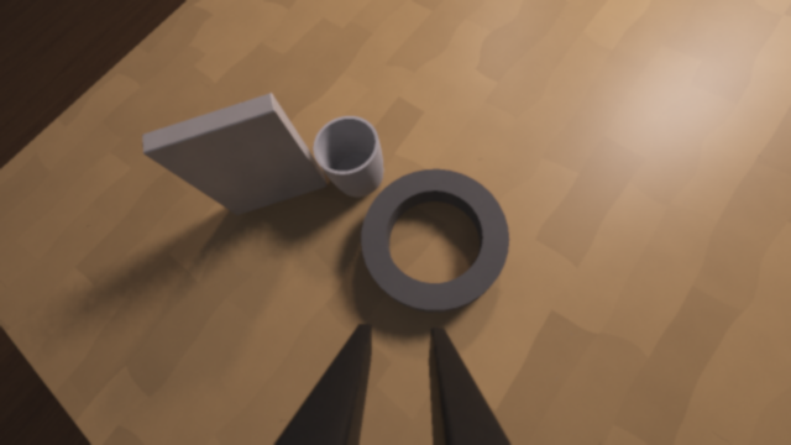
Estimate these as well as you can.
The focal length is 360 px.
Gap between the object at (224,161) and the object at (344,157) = 6mm
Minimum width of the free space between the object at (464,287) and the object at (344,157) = 12mm
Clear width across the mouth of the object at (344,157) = 48mm
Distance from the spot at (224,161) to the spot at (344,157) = 109mm
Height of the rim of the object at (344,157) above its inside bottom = 49mm
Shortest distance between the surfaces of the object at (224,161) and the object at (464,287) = 55mm
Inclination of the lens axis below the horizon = 70 degrees
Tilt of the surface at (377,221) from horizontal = 0 degrees
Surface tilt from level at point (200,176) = 90 degrees
